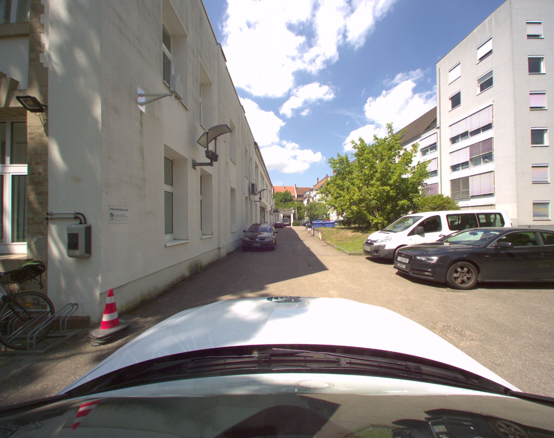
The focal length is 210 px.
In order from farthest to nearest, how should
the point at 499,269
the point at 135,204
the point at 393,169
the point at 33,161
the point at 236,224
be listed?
the point at 393,169 → the point at 236,224 → the point at 499,269 → the point at 33,161 → the point at 135,204

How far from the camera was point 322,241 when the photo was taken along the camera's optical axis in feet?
52.1

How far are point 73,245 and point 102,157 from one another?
51.7 inches

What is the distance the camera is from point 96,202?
311 centimetres

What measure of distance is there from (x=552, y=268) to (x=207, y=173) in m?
9.50

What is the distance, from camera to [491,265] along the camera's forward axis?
15.0 ft

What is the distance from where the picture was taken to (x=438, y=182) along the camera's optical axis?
25090 millimetres

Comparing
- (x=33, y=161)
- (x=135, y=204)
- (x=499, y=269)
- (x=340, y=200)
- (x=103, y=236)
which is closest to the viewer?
(x=103, y=236)

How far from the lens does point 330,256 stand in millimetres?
9202

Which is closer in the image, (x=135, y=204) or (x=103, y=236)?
(x=103, y=236)

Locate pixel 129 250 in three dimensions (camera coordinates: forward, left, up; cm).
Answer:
(360, 263, -55)

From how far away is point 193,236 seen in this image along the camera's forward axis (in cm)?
611

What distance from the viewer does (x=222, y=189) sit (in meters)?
8.73

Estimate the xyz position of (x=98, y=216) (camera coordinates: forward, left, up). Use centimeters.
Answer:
(309, 272, 2)

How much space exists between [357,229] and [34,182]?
60.0ft

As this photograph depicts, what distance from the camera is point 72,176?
3115 millimetres

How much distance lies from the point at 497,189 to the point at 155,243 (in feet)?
88.0

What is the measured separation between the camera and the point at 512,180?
58.3 ft

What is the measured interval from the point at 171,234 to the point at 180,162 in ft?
6.36

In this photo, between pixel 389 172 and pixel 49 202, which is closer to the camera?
pixel 49 202

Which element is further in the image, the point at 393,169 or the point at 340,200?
the point at 340,200

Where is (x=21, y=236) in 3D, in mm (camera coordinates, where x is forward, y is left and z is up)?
(3571, 4470, -311)

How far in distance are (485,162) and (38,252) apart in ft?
96.7
